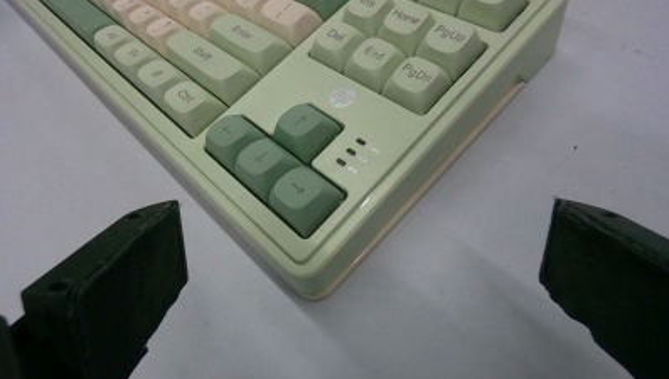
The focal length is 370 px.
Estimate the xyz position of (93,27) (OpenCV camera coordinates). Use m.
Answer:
(-0.123, -0.083, 0.183)

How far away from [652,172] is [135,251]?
0.525 ft

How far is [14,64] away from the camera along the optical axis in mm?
226

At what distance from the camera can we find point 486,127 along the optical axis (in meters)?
0.146

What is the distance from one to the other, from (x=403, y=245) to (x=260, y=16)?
4.55 inches

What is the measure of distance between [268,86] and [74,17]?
0.447 feet

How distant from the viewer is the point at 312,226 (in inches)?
4.32

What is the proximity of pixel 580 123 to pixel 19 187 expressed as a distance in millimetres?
247

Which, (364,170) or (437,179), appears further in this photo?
(437,179)

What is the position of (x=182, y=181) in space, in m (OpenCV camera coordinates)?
(-0.064, -0.004, 0.153)

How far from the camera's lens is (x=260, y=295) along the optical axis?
4.92 inches

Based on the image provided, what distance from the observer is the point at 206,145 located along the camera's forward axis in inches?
5.22

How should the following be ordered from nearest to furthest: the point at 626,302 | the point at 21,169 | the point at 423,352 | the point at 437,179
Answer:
1. the point at 626,302
2. the point at 423,352
3. the point at 437,179
4. the point at 21,169

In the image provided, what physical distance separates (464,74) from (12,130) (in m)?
0.229

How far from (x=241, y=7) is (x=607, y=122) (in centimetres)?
15.9

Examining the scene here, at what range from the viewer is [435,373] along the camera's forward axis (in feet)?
0.348

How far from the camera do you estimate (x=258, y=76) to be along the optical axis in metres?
0.145

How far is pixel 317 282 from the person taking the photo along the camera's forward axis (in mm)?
110

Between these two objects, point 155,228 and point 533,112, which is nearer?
point 155,228

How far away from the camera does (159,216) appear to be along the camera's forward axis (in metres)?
0.080

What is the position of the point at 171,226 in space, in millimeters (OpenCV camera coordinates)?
(-38, 9, 84)

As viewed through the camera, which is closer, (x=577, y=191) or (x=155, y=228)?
(x=155, y=228)

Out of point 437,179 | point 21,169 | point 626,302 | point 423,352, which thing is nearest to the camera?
point 626,302
